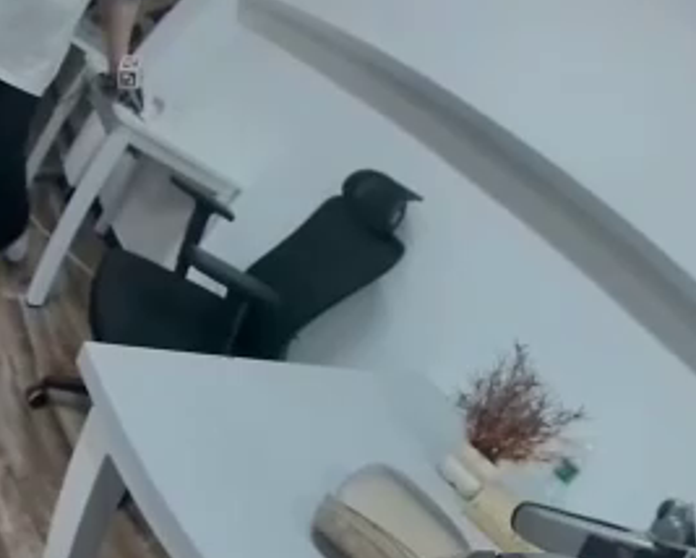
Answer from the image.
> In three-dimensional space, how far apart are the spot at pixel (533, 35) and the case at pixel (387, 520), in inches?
Roughly 57.7 inches in a straight line.
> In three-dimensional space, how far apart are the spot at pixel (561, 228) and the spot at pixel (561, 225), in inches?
Roughly 0.3 inches in a straight line.
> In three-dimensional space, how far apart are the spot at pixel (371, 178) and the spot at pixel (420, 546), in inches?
Roughly 46.3 inches in a straight line.
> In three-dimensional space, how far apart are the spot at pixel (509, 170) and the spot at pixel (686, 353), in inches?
Roughly 31.9 inches in a straight line.
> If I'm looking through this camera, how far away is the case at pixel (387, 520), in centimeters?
Its depth is about 36.7 centimeters.
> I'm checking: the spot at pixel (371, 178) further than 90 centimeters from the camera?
Yes
